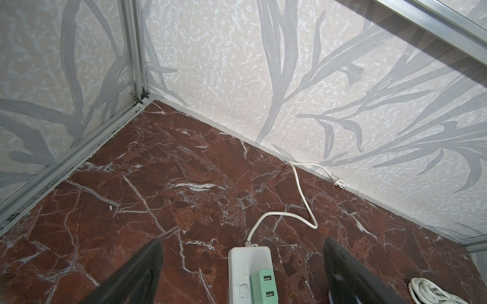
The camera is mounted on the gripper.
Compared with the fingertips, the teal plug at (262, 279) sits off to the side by 3.2 centimeters right.
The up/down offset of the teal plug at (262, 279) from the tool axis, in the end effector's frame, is 18.7 centimeters down.
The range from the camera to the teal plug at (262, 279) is 25.5 centimeters.
